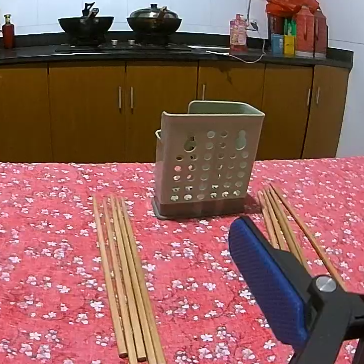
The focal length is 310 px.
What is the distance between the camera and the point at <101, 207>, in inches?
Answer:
16.4 in
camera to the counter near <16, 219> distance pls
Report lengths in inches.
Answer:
14.1 in
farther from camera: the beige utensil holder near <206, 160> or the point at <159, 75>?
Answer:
The point at <159, 75>
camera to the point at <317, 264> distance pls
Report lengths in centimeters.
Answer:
34.4 cm
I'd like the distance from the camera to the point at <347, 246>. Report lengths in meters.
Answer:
0.372 m
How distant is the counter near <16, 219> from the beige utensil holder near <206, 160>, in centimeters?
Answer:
25.9 cm
